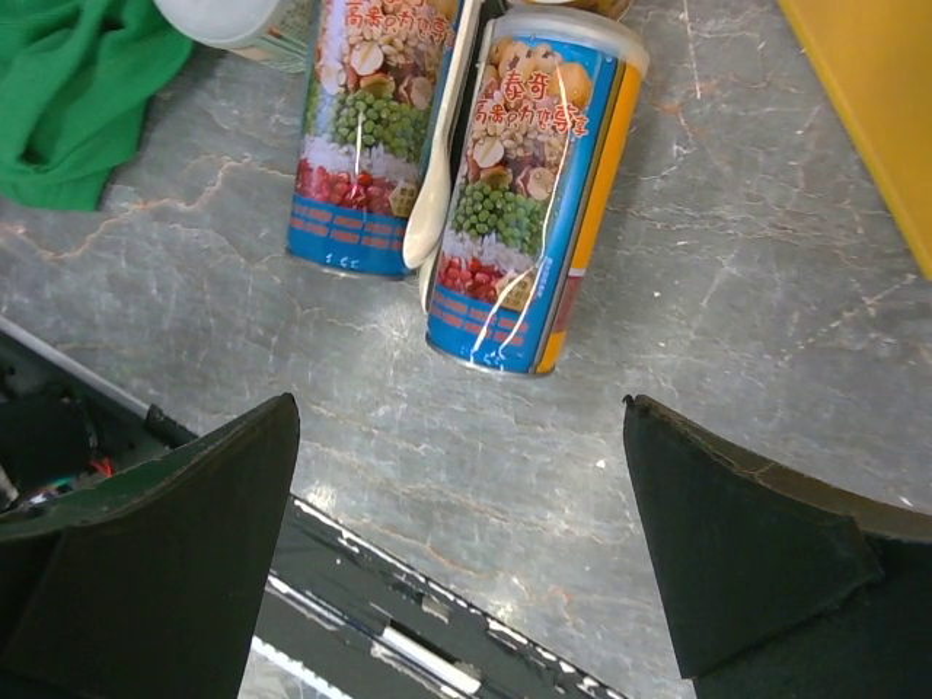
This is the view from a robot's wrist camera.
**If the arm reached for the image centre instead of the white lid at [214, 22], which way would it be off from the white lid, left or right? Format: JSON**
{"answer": "right"}

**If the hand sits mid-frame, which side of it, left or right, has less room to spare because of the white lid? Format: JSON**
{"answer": "left"}

